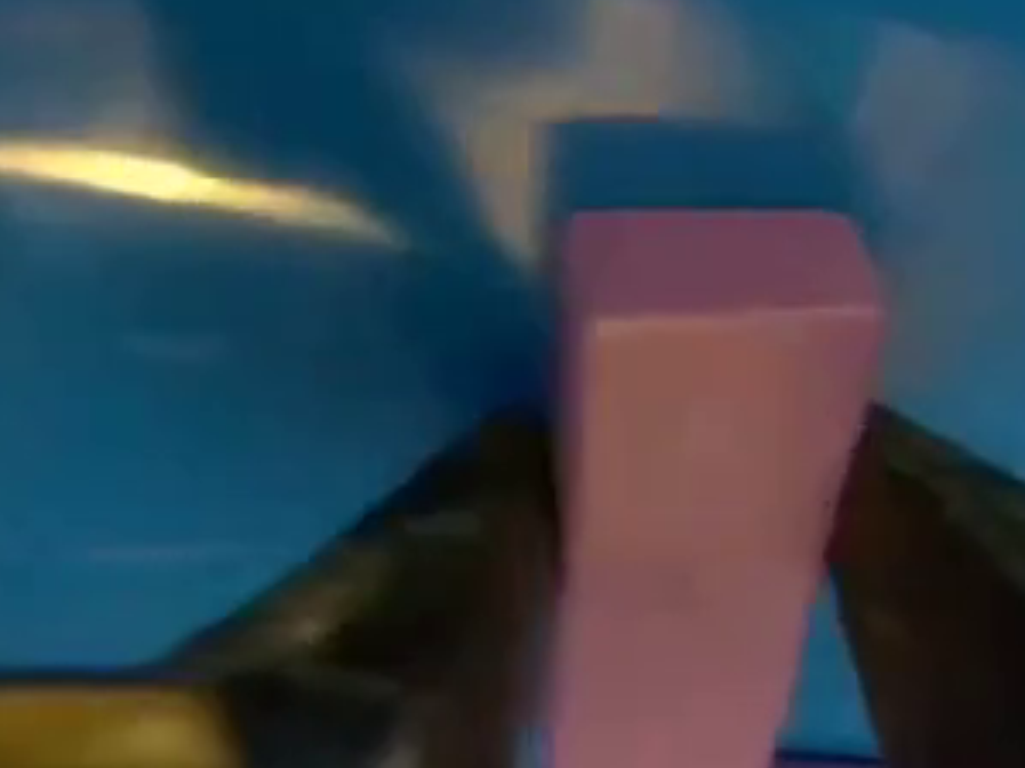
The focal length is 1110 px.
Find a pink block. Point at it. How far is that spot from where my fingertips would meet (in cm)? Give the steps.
Where the fingertips would meet: pixel (693, 450), depth ≈ 11.0 cm
Pink block: pixel (714, 300), depth ≈ 8.7 cm
Ahead = object depth − fingertip depth = 8.7 − 11.0 = -2.3 cm
Right of the fingertips ≈ 0.0 cm
Down from the fingertips ≈ -1.6 cm
Total distance = √(ahead² + right² + down²) = √((-2.3)² + 0.0² + (-1.6)²) = 2.8 cm
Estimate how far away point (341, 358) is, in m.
0.10
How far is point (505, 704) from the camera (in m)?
0.09
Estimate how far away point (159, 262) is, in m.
0.10
